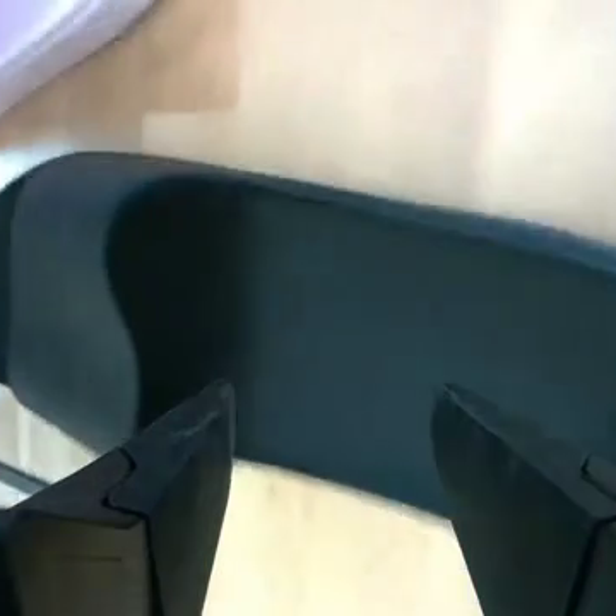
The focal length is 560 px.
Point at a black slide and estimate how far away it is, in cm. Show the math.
Pixel: (207, 250)
Edge pixels: (321, 477), (371, 197)
Span in the image = √((371 - 321)² + (477 - 197)²) = 284 px
Real span ≈ 9.8 cm
Distance from the camera = focal length × real span / span in the image = 560 × 9.8 / 284 = 19.3 cm
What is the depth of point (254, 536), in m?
0.231
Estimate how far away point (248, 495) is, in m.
0.230
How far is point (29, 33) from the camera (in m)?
0.221
